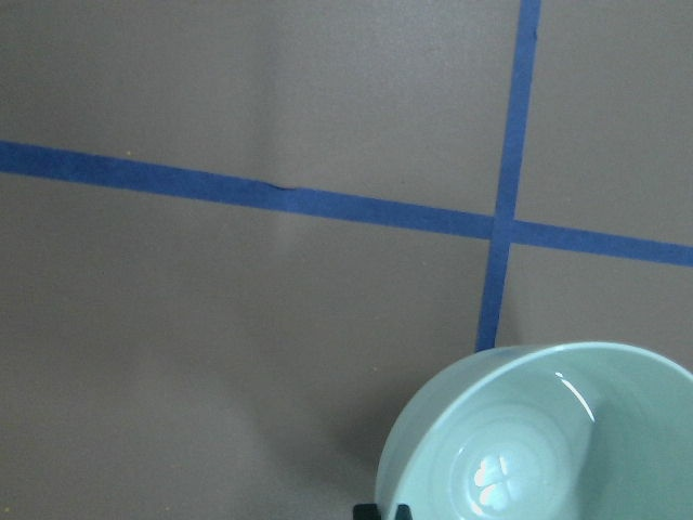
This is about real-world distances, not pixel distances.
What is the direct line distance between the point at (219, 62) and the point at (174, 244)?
7 centimeters
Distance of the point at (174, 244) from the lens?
18 centimeters
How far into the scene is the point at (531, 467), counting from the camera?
20 centimeters
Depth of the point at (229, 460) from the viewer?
19 centimeters
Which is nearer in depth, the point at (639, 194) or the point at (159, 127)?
the point at (159, 127)
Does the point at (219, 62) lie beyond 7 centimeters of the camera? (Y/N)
Y
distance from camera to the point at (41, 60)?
16 centimeters
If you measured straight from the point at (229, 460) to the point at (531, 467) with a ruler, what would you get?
12 centimeters
